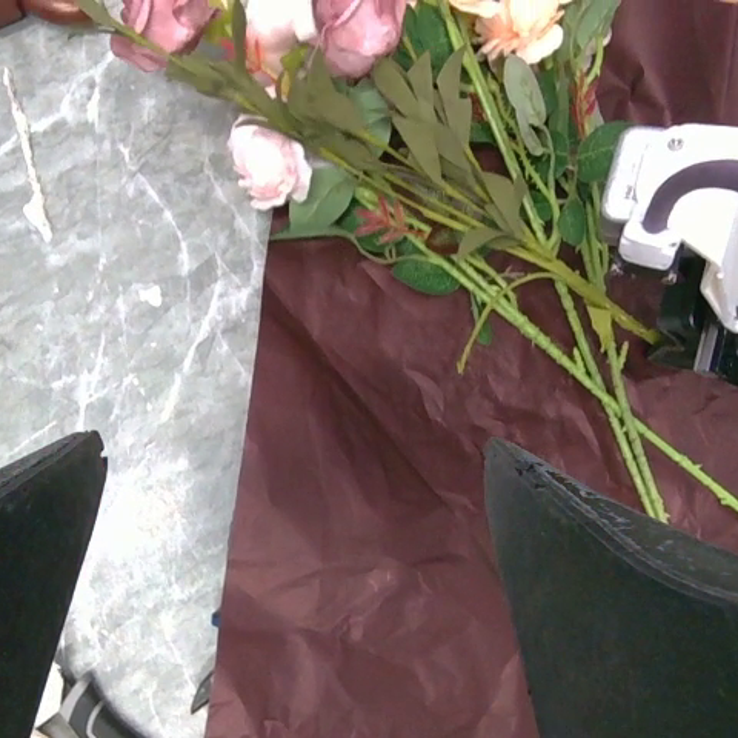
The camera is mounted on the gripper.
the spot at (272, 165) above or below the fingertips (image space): Above.
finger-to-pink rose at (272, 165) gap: 227 mm.
